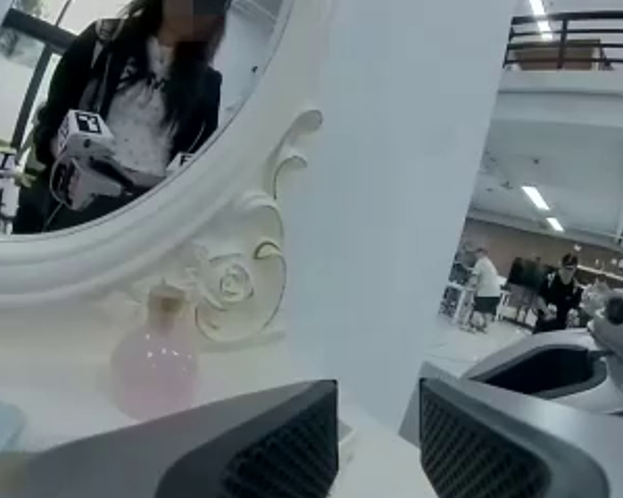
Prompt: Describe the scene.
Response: Dark gripper fingers reach toward a white surface holding a round flask in front of an ornate white mirror frame. The mirror reflects a person with long dark hair holding a device with printed markers. On the right, other people are in a large bright room with ceiling lights.

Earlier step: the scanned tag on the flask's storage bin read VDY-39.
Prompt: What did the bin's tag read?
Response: The bin's tag read VDY-39.

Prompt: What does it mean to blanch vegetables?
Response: Boil briefly, then cool in ice water.

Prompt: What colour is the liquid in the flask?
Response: It is pale pink.

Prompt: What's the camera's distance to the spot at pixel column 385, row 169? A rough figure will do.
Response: approximately 52cm

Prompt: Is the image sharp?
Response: No, the image is somewhat soft and blurry, especially in the background.

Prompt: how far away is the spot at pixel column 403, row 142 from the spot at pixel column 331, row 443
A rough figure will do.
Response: approximately 53cm

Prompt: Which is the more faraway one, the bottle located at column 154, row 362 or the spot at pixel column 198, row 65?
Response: the spot at pixel column 198, row 65

